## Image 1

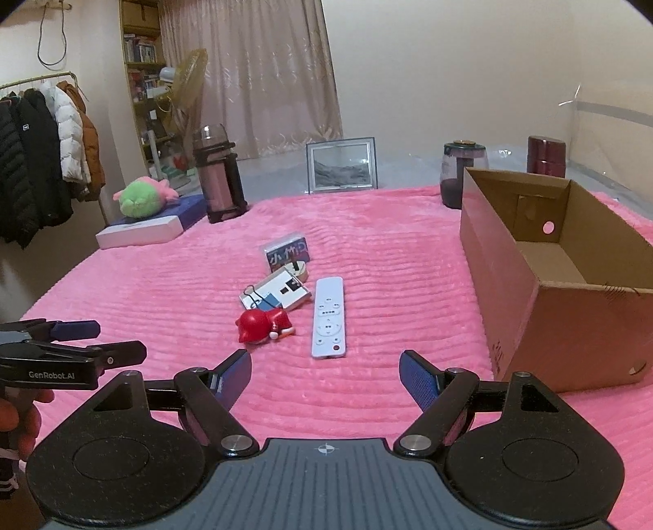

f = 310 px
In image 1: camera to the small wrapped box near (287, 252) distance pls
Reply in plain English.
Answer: The distance from the camera to the small wrapped box near (287, 252) is 50.9 cm.
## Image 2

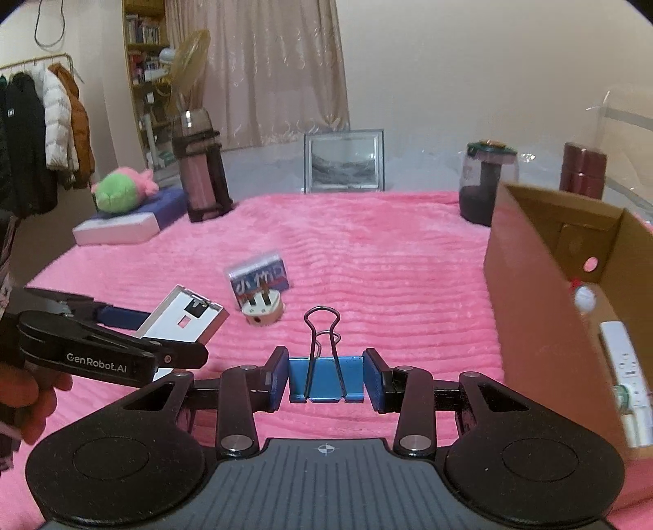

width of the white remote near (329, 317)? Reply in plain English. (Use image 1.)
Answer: A grasp on the white remote near (329, 317) requires a jaw opening of about 3.9 cm.
